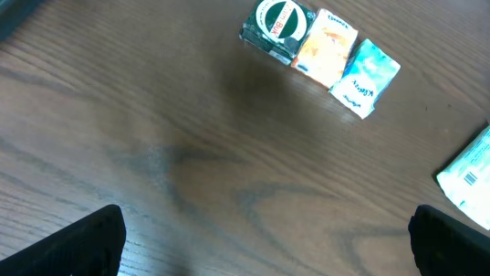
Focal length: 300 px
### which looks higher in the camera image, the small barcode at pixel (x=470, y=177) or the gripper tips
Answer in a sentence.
The small barcode at pixel (x=470, y=177) is higher in the camera image.

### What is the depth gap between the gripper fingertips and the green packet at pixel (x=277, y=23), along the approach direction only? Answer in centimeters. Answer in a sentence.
Depth-wise, along the approach, the green packet at pixel (x=277, y=23) lies in front of the fingers by 24.8 centimeters.

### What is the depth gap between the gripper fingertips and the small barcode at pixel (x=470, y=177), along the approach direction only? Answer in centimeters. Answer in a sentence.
Depth-wise, along the approach, the small barcode at pixel (x=470, y=177) lies in front of the fingers by 21.2 centimeters.

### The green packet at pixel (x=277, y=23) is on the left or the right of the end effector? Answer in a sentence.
With respect to the fingers, the green packet at pixel (x=277, y=23) is located on the right.

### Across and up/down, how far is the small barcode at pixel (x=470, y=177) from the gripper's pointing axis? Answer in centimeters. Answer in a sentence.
Aligning the claw with the small barcode at pixel (x=470, y=177) in the tool frame takes 24.4 centimeters to the right and 14.4 centimeters down.

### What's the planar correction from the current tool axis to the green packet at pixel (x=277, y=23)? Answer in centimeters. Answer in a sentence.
The in-plane displacement from the gripper axis to the green packet at pixel (x=277, y=23) amounts to 1.4 centimeters to the right and 2.6 centimeters up.

